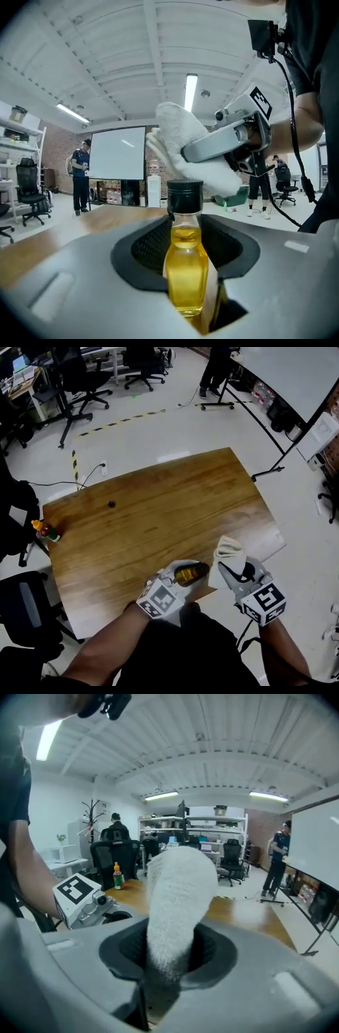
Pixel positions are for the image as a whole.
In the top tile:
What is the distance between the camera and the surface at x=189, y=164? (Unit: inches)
about 4.9 in

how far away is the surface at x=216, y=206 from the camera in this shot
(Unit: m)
about 2.497 m

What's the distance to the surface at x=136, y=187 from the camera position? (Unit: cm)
about 271.0 cm

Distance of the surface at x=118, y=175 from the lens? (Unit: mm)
about 1699 mm

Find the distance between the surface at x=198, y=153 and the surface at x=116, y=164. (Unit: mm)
about 1870 mm

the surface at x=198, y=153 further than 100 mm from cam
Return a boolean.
true

